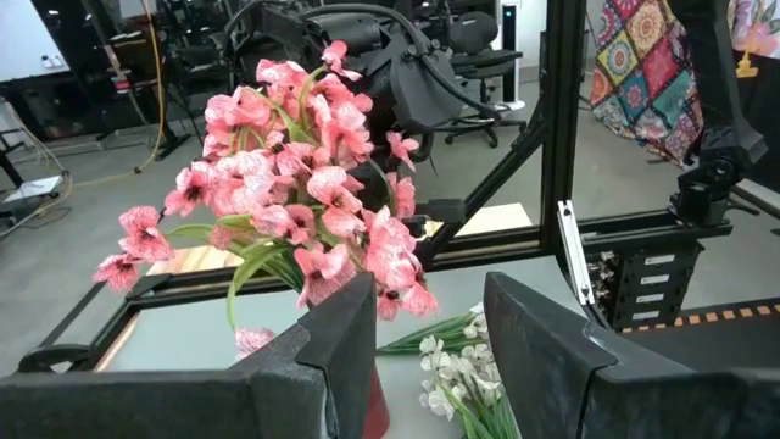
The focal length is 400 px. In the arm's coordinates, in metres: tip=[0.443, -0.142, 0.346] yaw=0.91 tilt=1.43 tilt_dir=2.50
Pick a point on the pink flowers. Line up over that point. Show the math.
Pink flowers: pixel (305, 183)
Spot straight below the gripper: below the picture
Offset right in the picture ≈ -0.058 m
Offset up in the picture ≈ 0.104 m
Picture right, in the arm's axes = (cos(yaw), sin(yaw)) = (cos(0.91), sin(0.91)) = (0.614, 0.790)
Picture up, in the arm's axes = (-sin(yaw), cos(yaw)) = (-0.790, 0.614)
Move = offset right × picture right + offset up × picture up = -0.058 × (0.614, 0.790) + 0.104 × (-0.790, 0.614) = (-0.118, 0.018) m
New position = tip + move = (0.443, -0.142) + (-0.118, 0.018) = (0.325, -0.124) m
Length of the move = √((-0.118)² + 0.018²) = 0.119 m
Lined up before the move (within 0.02 m)? 0.119 ≥ 0.02, so no
